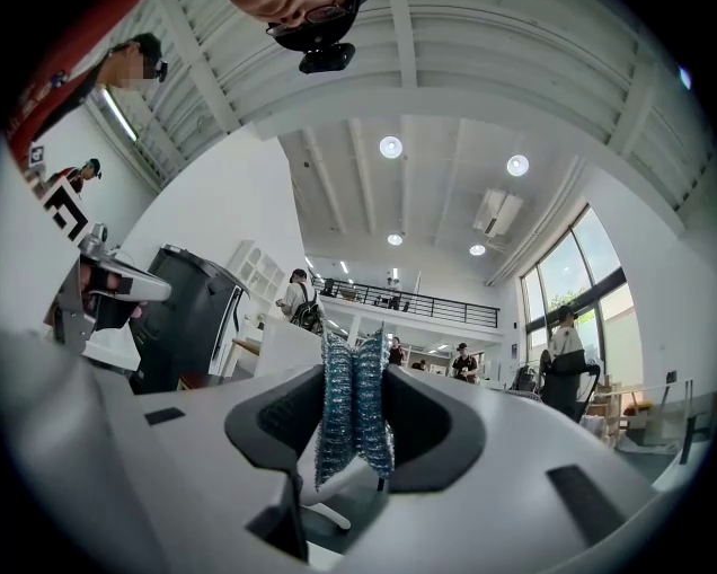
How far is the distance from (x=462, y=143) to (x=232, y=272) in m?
5.234

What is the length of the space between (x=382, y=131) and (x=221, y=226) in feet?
13.950

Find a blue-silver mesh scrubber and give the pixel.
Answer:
(360, 409)

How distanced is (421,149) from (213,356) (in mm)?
5262

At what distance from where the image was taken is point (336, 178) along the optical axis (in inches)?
194.23

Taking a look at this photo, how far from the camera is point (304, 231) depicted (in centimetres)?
682.3

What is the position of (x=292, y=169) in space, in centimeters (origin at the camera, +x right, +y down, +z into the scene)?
(-223.3, -395.7, 484.4)

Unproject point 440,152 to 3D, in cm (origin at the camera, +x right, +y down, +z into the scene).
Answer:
(201.3, -330.1, 328.1)

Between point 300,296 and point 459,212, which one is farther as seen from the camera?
point 459,212

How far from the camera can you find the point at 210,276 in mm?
813

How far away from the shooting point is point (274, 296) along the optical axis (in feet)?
9.753

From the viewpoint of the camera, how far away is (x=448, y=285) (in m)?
5.340

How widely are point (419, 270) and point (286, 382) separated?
598.9 centimetres

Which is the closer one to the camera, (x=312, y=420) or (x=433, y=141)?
(x=312, y=420)

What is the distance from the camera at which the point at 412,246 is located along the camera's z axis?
5.835 metres

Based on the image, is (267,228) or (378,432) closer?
(378,432)

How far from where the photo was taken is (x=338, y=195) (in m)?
5.465

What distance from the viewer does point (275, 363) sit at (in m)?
0.657
